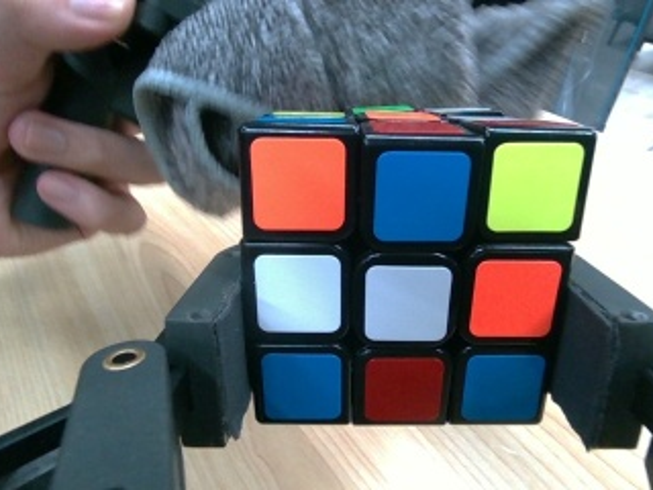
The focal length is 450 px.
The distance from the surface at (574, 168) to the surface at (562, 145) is 0.4 centimetres.
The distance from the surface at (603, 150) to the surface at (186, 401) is 49.8 centimetres.
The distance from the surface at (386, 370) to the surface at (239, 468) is 14.6 centimetres.
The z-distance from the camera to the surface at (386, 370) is 8.3 centimetres.
